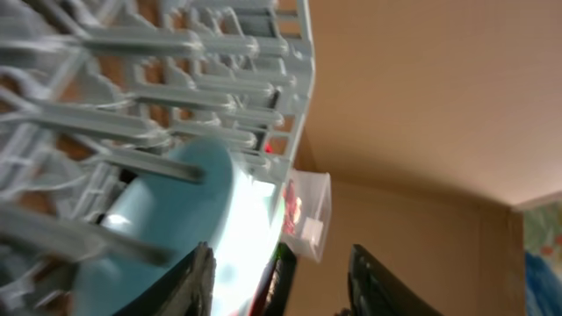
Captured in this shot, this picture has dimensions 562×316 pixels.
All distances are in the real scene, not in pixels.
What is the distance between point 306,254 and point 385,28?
594mm

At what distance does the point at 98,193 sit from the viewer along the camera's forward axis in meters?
0.196

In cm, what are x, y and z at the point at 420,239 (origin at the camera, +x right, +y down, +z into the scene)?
(52.5, 30.5, 107.5)

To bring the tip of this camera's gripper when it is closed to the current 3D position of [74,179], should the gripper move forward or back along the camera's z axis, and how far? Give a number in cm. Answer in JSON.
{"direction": "forward", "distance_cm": 6.7}

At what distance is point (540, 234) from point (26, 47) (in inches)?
117.21

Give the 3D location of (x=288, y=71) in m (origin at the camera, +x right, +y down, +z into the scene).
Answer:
(0.009, -0.119, 0.388)

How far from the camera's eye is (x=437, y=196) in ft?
3.557

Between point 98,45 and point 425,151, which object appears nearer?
point 98,45

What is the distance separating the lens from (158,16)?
8.97 inches

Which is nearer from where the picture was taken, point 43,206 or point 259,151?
point 43,206

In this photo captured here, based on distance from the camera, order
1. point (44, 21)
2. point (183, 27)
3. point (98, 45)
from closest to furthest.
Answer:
1. point (44, 21)
2. point (98, 45)
3. point (183, 27)

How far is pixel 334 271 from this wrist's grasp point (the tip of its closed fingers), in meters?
1.132

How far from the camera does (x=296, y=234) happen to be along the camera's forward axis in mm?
674

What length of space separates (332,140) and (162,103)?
0.707 metres

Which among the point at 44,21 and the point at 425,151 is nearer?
the point at 44,21

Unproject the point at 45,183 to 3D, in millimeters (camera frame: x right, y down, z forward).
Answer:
(-132, 13, 157)

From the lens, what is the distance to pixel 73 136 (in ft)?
0.565

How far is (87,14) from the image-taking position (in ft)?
0.537

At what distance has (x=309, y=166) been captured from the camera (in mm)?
1012

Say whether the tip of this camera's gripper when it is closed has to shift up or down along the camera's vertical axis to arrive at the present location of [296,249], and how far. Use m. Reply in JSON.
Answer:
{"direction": "down", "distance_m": 0.209}

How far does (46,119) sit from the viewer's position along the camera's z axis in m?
0.147

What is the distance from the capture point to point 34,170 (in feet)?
0.502

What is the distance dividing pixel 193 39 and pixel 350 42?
39.3cm

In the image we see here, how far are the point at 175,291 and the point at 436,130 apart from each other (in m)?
0.715

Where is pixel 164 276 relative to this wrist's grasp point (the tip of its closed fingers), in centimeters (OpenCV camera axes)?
(-2.8, -0.4, -2.5)

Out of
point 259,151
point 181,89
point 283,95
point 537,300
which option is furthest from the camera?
point 537,300

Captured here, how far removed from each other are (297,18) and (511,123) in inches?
20.25
